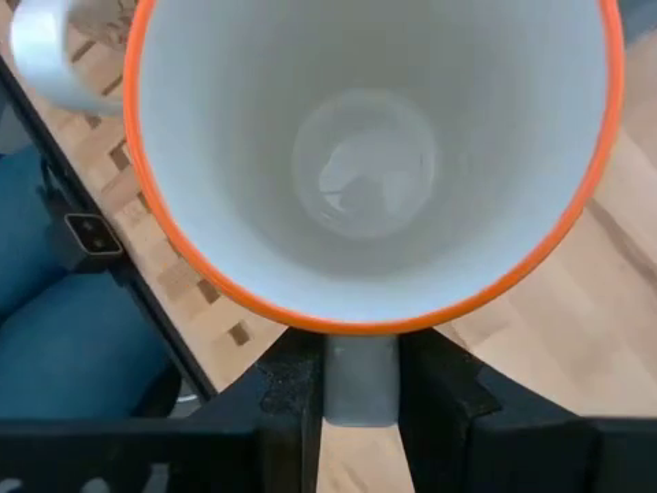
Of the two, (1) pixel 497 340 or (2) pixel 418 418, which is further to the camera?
(1) pixel 497 340

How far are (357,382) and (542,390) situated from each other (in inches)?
11.97

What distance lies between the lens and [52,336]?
538mm

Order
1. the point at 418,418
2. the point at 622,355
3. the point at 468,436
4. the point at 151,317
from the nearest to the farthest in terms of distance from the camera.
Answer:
the point at 468,436, the point at 418,418, the point at 622,355, the point at 151,317

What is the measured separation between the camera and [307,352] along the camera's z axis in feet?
0.259

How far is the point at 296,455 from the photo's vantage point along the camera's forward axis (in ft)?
0.200

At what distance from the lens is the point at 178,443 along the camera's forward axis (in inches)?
1.34

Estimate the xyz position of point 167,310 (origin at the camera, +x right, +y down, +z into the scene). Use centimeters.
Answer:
(-14.5, 5.7, 39.4)

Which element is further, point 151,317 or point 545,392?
point 151,317

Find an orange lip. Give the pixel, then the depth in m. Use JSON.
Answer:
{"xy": [371, 326], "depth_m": 0.073}

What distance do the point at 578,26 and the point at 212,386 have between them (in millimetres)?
379

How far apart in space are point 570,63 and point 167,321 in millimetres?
385

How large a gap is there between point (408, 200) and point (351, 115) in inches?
1.12

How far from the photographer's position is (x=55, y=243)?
355mm

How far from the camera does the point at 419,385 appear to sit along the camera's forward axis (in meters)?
0.081

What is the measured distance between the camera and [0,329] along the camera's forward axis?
557mm

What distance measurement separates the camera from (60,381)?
1.741ft

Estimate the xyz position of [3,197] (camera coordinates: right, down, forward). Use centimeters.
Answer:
(-42.1, -6.3, 55.4)
